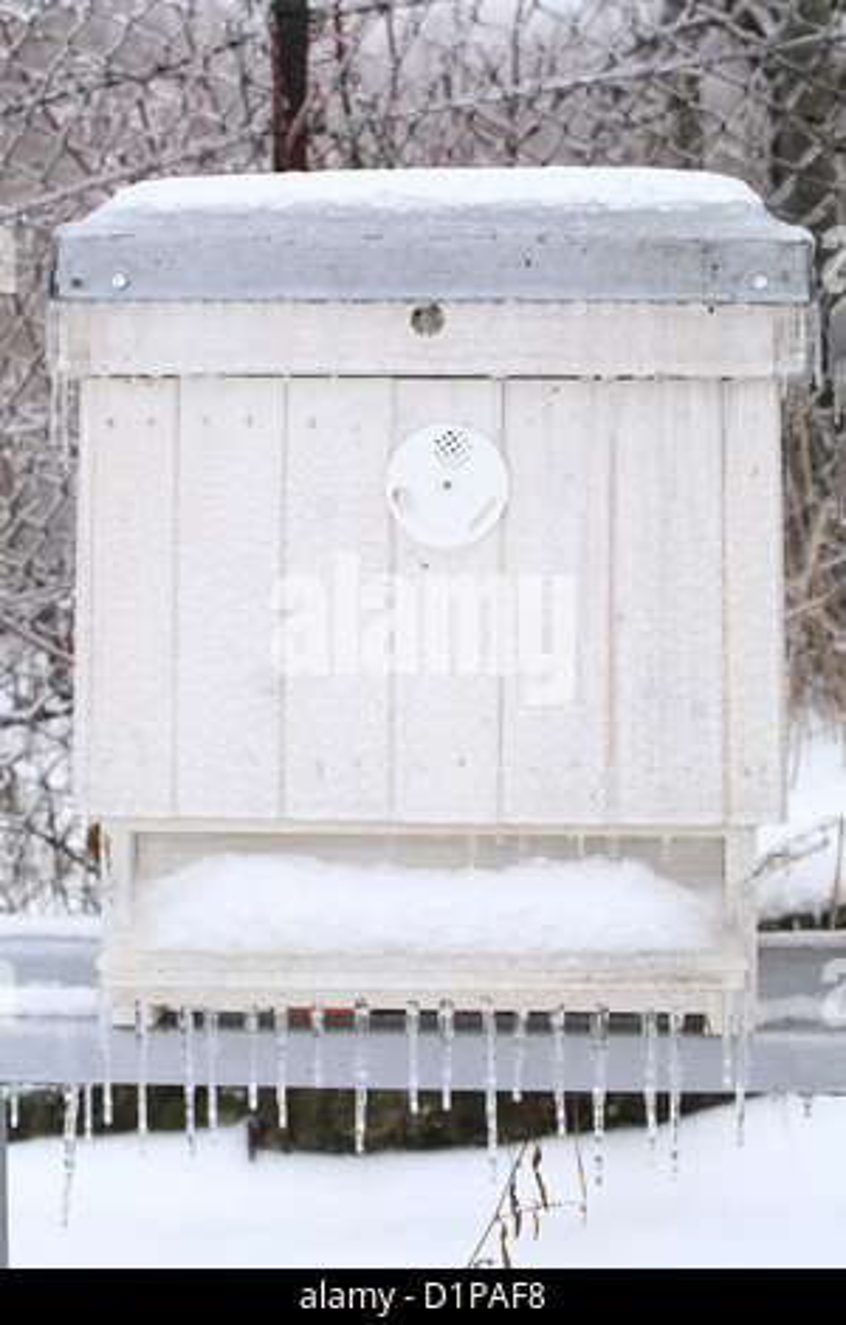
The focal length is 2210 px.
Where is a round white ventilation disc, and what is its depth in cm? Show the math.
Location: (446, 486)
Edge pixels: (444, 545), (449, 424)
Apparent size = √((449 − 444)² + (545 − 424)²) = 121 px
Physical size ≈ 8.1 cm
Depth = focal length × physical size ÷ apparent size = 2210 × 8.1 ÷ 121 = 147.9 cm
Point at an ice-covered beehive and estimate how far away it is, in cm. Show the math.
Location: (427, 584)
Edge pixels: (427, 1007), (435, 179)
Apparent size = √((435 − 427)² + (1007 − 179)²) = 828 px
Physical size ≈ 55.4 cm
Depth = focal length × physical size ÷ apparent size = 2210 × 55.4 ÷ 828 = 147.9 cm
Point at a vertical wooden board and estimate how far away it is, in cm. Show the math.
Location: (336, 599)
Edge pixels: (336, 379), (336, 818)
Apparent size = 818 − 379 = 439 px
Physical size ≈ 29.4 cm
Depth = focal length × physical size ÷ apparent size = 2210 × 29.4 ÷ 439 = 148.0 cm
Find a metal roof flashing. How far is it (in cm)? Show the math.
Location: (435, 241)
Edge pixels: (57, 241), (807, 241)
Apparent size = 807 − 57 = 750 px
Physical size ≈ 49.8 cm
Depth = focal length × physical size ÷ apparent size = 2210 × 49.8 ÷ 750 = 146.7 cm
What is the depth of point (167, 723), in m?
1.492
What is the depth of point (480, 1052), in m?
1.529
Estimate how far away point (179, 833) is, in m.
1.543
